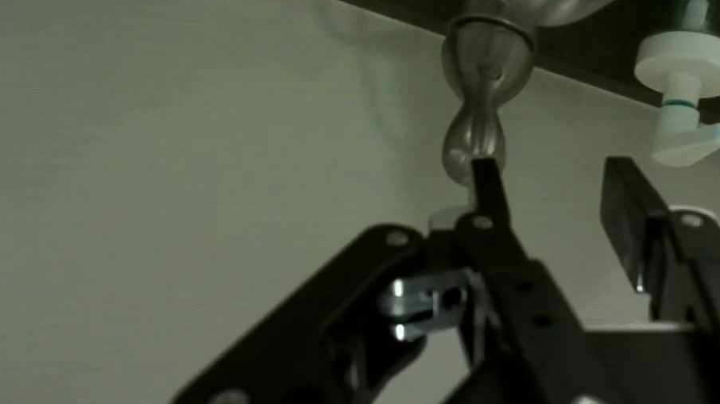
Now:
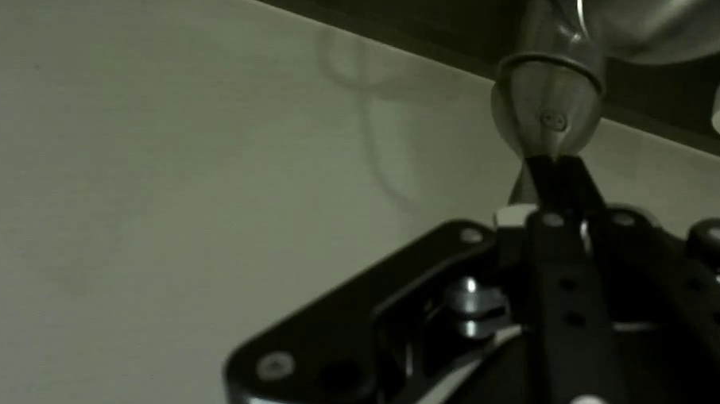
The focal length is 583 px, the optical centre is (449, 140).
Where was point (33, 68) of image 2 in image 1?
[35, 28]
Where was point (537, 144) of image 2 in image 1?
[476, 90]
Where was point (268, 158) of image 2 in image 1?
[251, 108]
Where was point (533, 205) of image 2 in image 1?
on the gripper
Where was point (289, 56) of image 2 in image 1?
[268, 16]
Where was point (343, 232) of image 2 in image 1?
[320, 173]
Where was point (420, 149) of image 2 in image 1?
[387, 99]
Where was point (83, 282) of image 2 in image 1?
[92, 218]
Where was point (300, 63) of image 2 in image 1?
[278, 23]
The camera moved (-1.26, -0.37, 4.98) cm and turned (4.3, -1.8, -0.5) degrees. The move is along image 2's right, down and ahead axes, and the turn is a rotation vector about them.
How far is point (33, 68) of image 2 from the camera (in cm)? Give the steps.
In image 1: (35, 28)
Lens distortion: small
Without the rotation = (35, 28) rotated by (-4.3, 1.8, 0.5) degrees = (67, 71)
Disparity in x = 67 - 33 = 34 px
Pixels from centre = 67 - 449 = -382 px
Depth = (focal length · move right - pixels from centre · move ahead) / disparity = (583 · (-1.26) - (-382) · 4.98) / 34 = (-734.58 - (-1902.36)) / 34 = 1167.78 / 34 = 34.3 cm
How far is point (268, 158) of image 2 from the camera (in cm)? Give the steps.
In image 1: (251, 108)
Lens distortion: small
Without the rotation = (251, 108) rotated by (-4.3, 1.8, 0.5) degrees = (272, 150)
Disparity in y = 150 - 158 = -8 px, too small to triangulate
Depth by eye ≈ 35.3 cm
